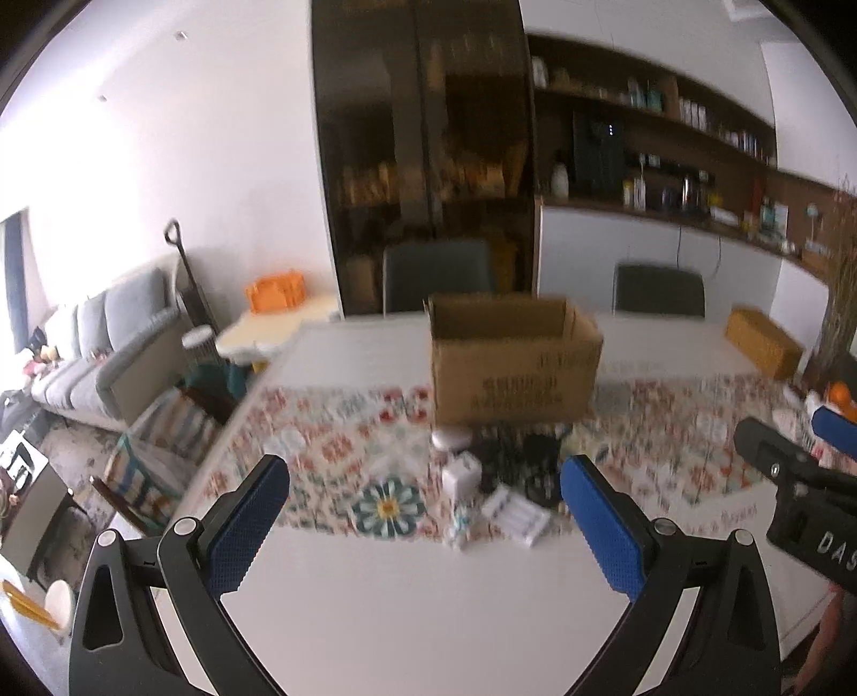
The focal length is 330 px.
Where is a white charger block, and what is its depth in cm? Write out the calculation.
Position in the image: (462, 474)
Edge pixels: (446, 494), (479, 461)
Span in the image = sqrt((479 - 446)^2 + (494 - 461)^2) = 47 px
Real span: about 5.5 cm
Depth = focal length * real span / span in the image = 330 * 5.5 / 47 = 38.6 cm
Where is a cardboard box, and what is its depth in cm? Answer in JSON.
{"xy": [510, 358], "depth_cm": 40.4}
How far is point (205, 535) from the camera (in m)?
0.061
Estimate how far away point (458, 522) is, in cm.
33.3
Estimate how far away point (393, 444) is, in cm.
47.3
